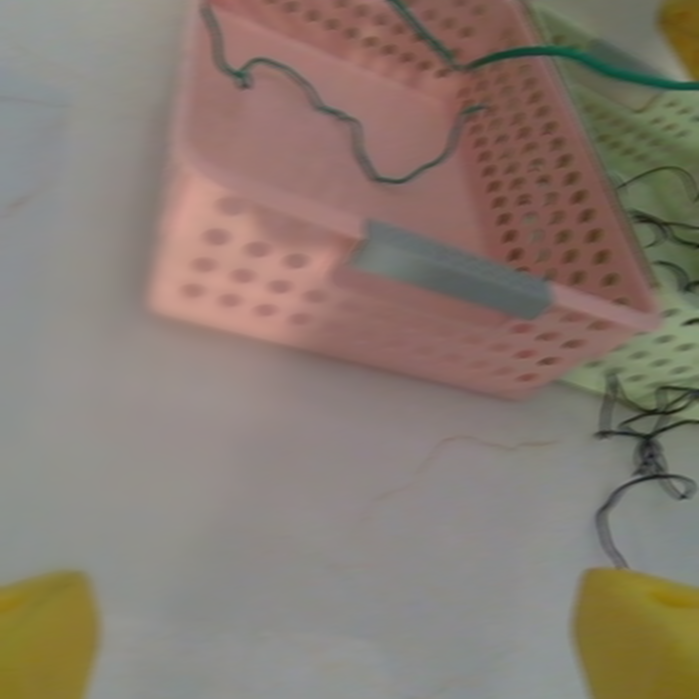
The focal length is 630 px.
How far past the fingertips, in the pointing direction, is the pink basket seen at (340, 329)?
17.0 cm.
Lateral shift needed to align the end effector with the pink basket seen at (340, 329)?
Just about 0.4 cm right.
